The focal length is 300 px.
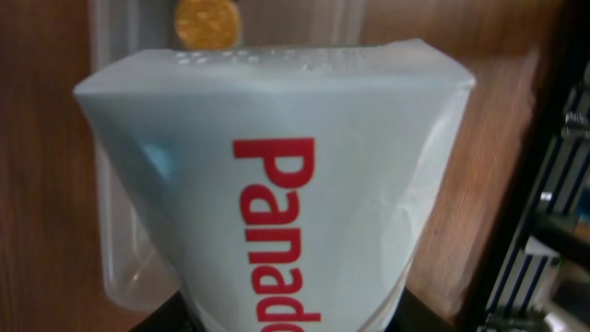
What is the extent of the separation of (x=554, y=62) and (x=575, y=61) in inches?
0.60

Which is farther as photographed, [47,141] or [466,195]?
[466,195]

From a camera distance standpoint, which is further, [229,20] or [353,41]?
[353,41]

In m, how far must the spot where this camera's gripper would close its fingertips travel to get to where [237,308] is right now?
0.035

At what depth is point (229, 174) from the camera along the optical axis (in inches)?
2.01

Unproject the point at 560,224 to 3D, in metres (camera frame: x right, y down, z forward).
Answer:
(0.284, 0.062, 0.318)

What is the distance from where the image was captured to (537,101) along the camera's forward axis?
0.979 feet

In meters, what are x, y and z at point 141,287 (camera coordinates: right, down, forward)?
(-0.158, 0.123, 0.303)

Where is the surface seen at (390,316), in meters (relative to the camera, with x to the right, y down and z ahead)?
(0.019, 0.031, 0.061)

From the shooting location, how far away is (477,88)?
28.7cm

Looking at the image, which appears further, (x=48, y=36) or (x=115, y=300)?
(x=115, y=300)

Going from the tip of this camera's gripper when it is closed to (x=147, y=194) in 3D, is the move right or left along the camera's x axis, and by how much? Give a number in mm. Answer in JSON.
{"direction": "left", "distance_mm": 26}

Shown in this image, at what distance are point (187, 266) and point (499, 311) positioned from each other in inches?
16.74

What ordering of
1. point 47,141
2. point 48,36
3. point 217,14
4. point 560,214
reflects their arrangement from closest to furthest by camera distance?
point 217,14 < point 48,36 < point 47,141 < point 560,214

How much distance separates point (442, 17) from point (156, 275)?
36.6 cm

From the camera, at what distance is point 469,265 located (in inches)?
13.64

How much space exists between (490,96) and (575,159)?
0.114 meters

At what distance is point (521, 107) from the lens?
0.298 m

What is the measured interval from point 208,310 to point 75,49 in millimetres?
265

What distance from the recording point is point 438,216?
1.059ft

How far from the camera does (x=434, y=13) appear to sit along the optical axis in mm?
263

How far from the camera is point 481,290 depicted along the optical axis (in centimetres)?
35.4

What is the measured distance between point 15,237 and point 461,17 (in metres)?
0.454

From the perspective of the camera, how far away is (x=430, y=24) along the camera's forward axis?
0.870 ft

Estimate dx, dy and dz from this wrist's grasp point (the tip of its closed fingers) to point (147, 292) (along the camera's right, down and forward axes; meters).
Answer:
(-0.152, 0.096, 0.210)

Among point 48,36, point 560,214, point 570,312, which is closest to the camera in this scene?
point 48,36

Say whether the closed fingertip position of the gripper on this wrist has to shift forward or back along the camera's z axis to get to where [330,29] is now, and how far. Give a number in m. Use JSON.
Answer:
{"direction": "forward", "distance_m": 0.160}
